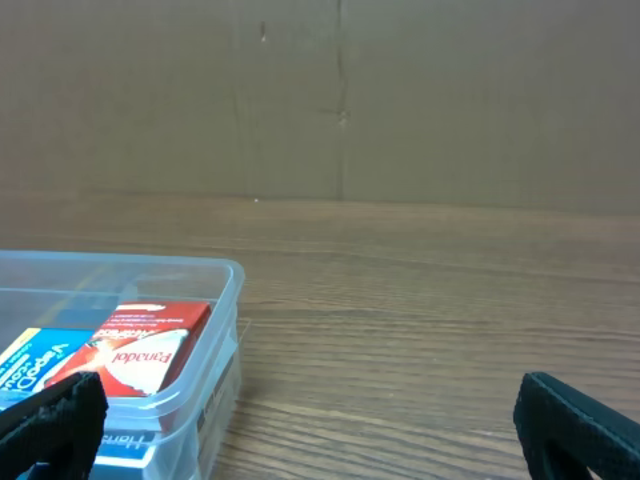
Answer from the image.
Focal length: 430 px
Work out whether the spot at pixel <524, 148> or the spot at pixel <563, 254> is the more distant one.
the spot at pixel <524, 148>
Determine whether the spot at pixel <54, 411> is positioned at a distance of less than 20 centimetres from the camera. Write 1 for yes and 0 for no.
1
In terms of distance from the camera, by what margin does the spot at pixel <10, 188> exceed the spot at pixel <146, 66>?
14.3 centimetres
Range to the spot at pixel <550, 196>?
58.8 centimetres
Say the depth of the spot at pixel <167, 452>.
22.6 centimetres
